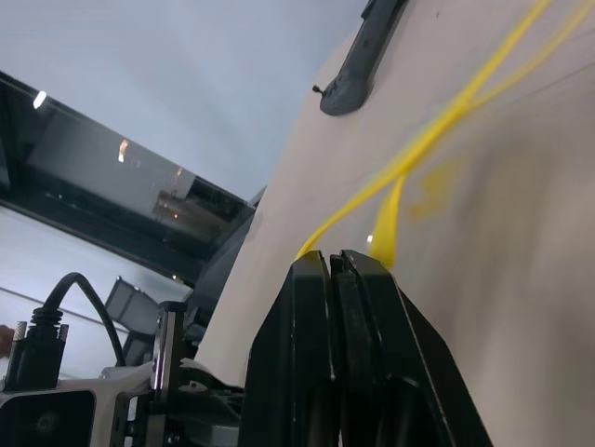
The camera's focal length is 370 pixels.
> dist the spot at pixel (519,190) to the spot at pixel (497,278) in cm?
approx. 4.8 centimeters
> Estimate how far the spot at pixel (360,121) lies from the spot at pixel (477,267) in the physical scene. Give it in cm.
approx. 29.0 centimeters
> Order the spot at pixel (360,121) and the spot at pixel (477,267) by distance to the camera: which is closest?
the spot at pixel (477,267)
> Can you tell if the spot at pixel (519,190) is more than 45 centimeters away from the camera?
no
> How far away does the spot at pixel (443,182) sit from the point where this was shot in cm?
approx. 23.2 centimeters
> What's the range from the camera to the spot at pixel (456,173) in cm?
approx. 22.6 centimeters
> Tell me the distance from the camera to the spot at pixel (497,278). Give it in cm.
approx. 17.1 centimeters
